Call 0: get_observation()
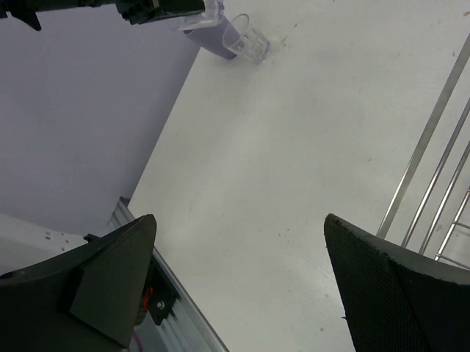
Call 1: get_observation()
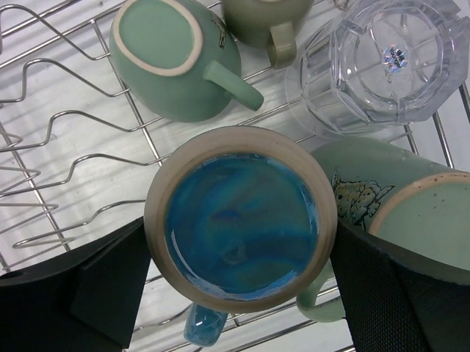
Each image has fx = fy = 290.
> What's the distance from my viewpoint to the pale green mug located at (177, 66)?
Looks like 16.1 cm.
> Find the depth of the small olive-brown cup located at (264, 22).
17.2 cm, roughly.
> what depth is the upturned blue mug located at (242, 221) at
12.2 cm from the camera.
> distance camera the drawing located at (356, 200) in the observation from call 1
Around 14.7 cm.
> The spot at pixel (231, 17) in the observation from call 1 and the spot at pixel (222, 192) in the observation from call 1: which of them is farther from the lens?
The spot at pixel (231, 17) in the observation from call 1, by depth.
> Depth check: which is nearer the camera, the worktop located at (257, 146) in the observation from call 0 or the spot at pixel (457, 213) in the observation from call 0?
Closer: the spot at pixel (457, 213) in the observation from call 0
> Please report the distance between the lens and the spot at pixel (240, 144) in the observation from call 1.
Roughly 11.2 cm.
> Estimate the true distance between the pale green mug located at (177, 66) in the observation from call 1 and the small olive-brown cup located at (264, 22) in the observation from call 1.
They're about 6.0 cm apart.
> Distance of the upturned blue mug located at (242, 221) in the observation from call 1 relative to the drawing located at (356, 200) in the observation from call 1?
I get 6.4 cm.
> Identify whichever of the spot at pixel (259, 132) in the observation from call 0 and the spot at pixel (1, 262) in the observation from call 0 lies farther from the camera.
The spot at pixel (1, 262) in the observation from call 0, by depth.
